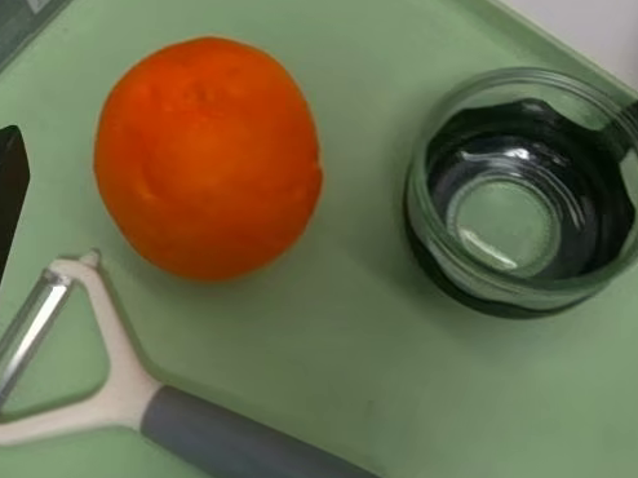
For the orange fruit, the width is 6.9 centimeters.
